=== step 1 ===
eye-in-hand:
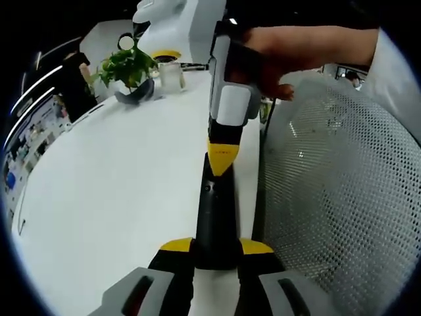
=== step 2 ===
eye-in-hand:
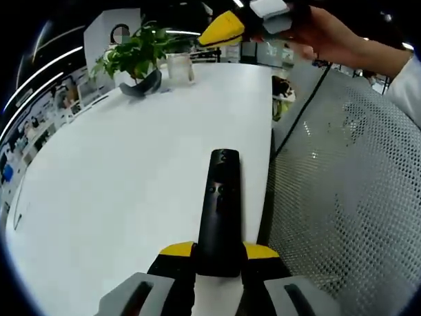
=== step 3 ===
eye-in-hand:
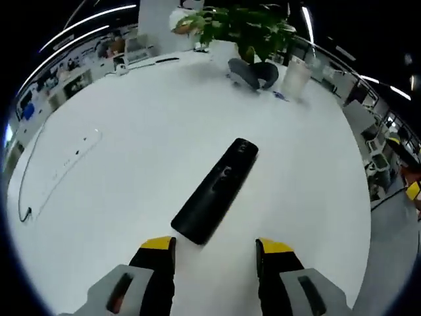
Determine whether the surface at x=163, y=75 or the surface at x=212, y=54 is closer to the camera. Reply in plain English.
In the depth comparison of the surface at x=163, y=75 and the surface at x=212, y=54, the closer one is the surface at x=163, y=75.

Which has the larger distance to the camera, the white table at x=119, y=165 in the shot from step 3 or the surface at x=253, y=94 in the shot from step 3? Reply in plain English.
Comparing how far the white table at x=119, y=165 in the shot from step 3 and the surface at x=253, y=94 in the shot from step 3 are from the camera, the farther is the surface at x=253, y=94 in the shot from step 3.

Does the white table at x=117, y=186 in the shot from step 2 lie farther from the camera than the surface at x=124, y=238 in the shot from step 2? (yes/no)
Yes.

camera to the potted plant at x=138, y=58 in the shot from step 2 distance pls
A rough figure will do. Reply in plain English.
Looking through the camera, the potted plant at x=138, y=58 in the shot from step 2 is about 17 inches away.

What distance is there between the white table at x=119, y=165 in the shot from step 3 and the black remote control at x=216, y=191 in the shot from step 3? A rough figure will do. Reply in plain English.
The white table at x=119, y=165 in the shot from step 3 and the black remote control at x=216, y=191 in the shot from step 3 are 6 inches apart.

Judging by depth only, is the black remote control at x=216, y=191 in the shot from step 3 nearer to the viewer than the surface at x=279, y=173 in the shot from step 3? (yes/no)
Yes.

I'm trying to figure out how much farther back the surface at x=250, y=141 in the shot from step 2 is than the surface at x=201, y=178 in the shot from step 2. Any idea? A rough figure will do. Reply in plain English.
The depth gap between the surface at x=201, y=178 in the shot from step 2 and the farther surface at x=250, y=141 in the shot from step 2 is 2 inches.

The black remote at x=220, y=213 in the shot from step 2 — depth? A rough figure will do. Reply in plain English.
The camera depth at the black remote at x=220, y=213 in the shot from step 2 is 5 inches.

